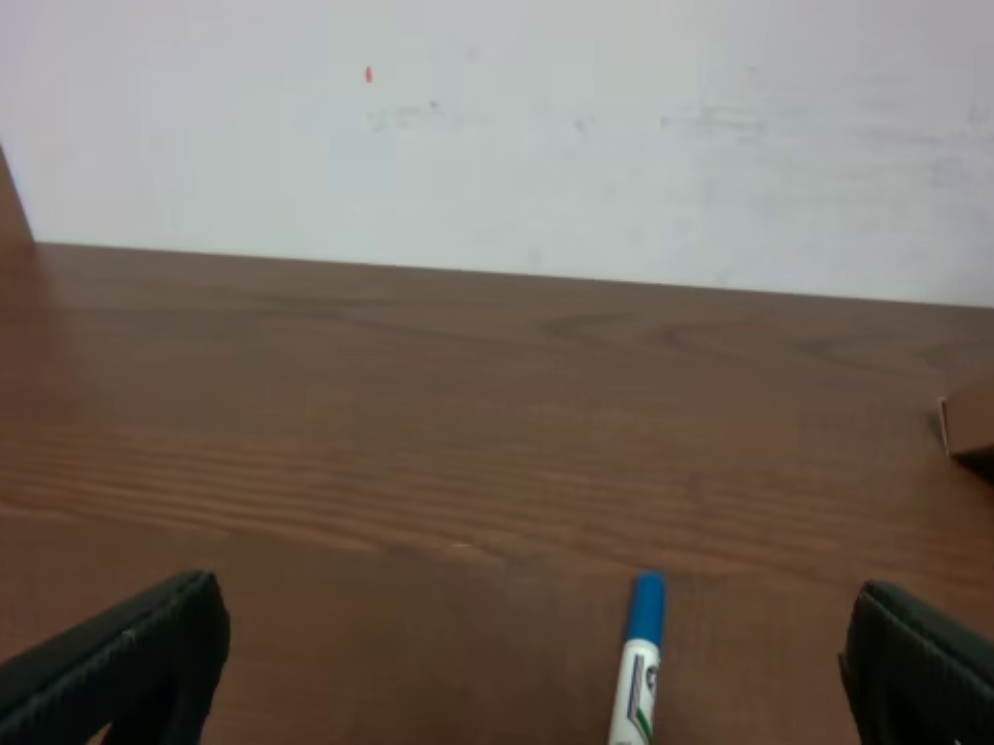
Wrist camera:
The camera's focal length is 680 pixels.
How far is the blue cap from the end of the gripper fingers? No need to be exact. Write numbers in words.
Twenty-three centimetres.
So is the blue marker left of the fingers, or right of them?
Right.
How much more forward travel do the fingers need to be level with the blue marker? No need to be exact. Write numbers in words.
Twelve centimetres.
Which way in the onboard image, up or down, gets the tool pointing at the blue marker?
Down.
